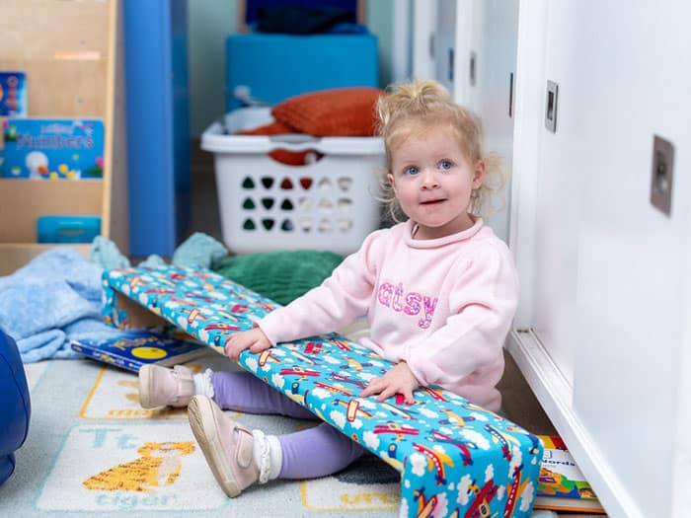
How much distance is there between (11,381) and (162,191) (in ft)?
4.08

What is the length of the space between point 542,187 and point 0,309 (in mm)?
958

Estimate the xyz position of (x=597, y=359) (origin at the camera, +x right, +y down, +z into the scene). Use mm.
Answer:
(284, 113, 1125)

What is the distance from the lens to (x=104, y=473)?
51.0 inches

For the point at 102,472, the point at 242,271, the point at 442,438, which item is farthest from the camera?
the point at 242,271

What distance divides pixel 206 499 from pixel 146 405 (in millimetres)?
270

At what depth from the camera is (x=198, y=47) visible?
351cm

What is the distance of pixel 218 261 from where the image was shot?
7.02 feet

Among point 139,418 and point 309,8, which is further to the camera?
point 309,8

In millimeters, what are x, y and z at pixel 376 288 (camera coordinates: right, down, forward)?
(44, 42, 1424)

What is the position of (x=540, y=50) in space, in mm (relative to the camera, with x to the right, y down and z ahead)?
(282, -301, 1444)

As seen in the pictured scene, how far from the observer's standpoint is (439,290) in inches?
53.0

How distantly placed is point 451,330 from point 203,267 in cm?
80

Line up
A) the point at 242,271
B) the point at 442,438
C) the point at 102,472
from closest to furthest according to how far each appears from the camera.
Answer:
1. the point at 442,438
2. the point at 102,472
3. the point at 242,271

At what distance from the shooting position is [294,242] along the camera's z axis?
8.07 ft

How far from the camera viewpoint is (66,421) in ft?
4.81

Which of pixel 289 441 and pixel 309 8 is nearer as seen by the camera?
pixel 289 441

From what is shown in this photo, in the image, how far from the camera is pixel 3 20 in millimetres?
2232

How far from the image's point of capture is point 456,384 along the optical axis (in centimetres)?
133

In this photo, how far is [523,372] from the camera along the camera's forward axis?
1482mm

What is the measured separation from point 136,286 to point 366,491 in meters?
0.61

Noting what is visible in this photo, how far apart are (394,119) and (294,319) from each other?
315 mm
